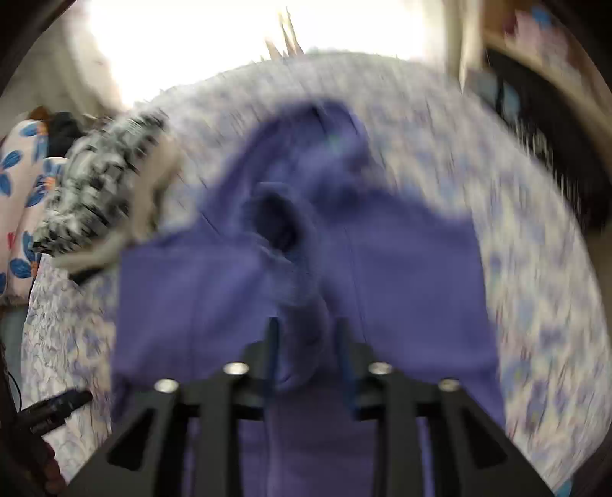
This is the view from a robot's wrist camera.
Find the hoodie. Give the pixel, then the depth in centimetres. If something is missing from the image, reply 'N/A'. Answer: (413, 275), 24.3 cm
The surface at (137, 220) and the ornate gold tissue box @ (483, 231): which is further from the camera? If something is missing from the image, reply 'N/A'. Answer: N/A
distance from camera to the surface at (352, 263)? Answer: approx. 26.2 cm
